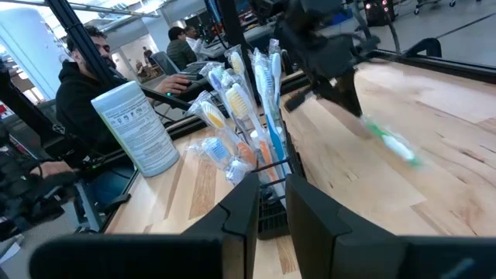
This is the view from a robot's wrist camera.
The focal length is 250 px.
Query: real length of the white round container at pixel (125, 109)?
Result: In the real world, the longest dimension of the white round container at pixel (125, 109) is about 21.6cm.
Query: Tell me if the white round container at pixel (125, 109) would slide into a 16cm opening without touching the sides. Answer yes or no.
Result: yes
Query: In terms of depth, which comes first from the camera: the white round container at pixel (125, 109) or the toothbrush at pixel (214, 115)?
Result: Between the white round container at pixel (125, 109) and the toothbrush at pixel (214, 115), the one closer to the camera is the toothbrush.
